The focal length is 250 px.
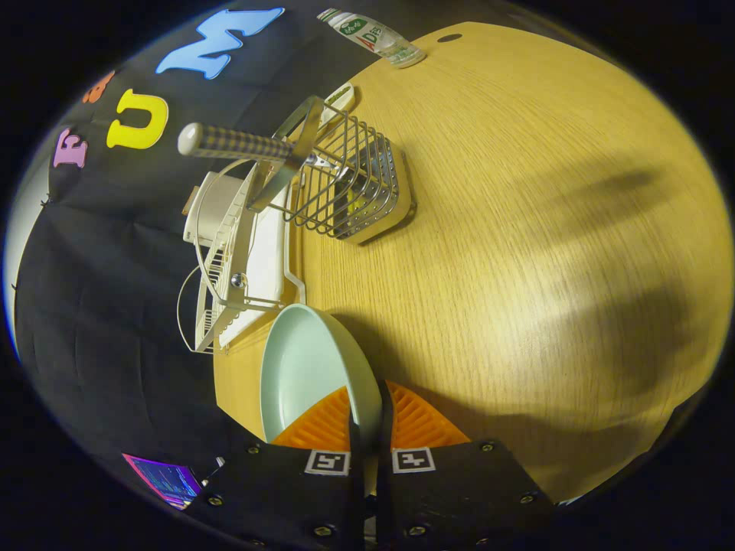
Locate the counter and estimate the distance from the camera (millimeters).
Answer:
(527, 229), 102 millimeters

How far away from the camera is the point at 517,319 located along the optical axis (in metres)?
0.097

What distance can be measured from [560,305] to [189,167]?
3.362ft

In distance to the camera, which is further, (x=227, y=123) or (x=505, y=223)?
(x=227, y=123)

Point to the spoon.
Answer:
(236, 143)

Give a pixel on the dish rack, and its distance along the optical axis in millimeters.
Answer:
(236, 252), 220 millimeters

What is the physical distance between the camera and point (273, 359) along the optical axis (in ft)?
0.718

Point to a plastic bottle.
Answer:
[374, 37]

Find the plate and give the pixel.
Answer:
(305, 375)

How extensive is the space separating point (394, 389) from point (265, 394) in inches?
6.50

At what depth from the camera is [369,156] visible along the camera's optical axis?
17.8 centimetres

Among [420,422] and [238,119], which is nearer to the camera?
[420,422]

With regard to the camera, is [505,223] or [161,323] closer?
[505,223]

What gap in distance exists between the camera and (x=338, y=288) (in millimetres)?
210

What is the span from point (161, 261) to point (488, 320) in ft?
3.999

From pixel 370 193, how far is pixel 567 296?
0.141m

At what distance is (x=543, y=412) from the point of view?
2.85 inches

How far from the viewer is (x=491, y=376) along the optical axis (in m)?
0.098

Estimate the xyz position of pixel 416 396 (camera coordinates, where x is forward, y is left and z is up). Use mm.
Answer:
(109, -24, -68)

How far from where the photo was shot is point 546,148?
0.095 meters

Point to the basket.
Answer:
[351, 187]

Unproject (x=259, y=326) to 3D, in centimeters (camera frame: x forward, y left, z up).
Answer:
(34.0, 16.0, -8.5)

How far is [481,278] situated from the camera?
0.385 feet
